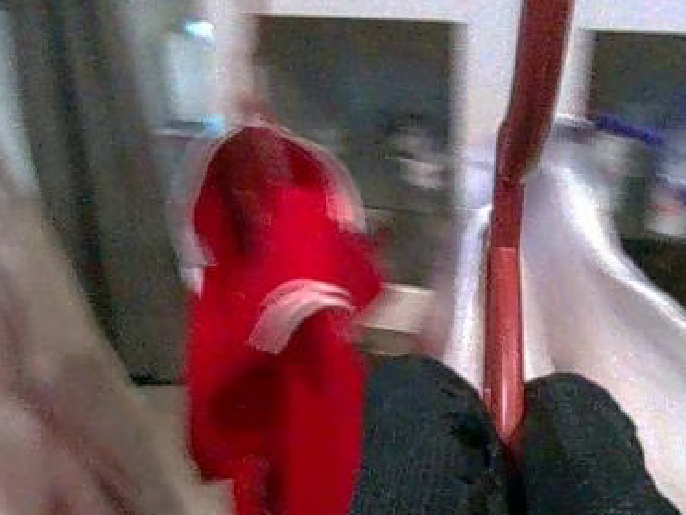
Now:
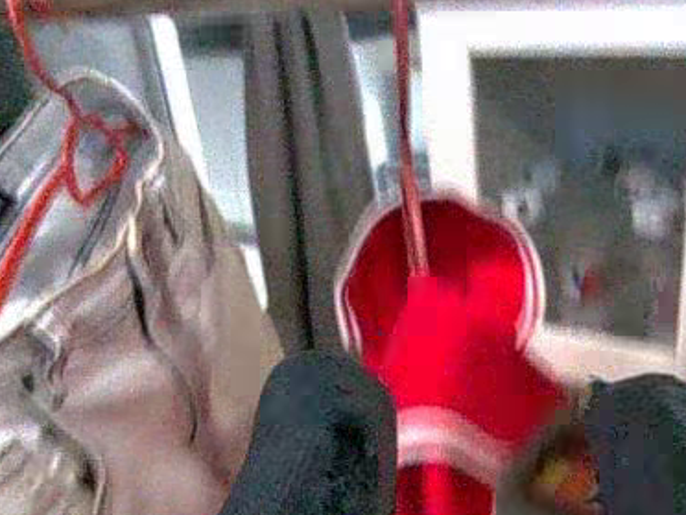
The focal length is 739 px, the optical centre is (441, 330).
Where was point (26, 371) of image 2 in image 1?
out of view
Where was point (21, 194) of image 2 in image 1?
out of view
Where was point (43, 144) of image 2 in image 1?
out of view
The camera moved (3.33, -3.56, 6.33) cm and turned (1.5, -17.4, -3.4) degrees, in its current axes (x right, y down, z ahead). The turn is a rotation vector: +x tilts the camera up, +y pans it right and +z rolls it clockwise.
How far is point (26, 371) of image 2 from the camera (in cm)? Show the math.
Same point in image 1: out of view, so can't triangulate
Estimated depth ≈ 30.5 cm
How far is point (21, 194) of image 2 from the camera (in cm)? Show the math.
Same point in image 1: out of view, so can't triangulate
Estimated depth ≈ 44.9 cm
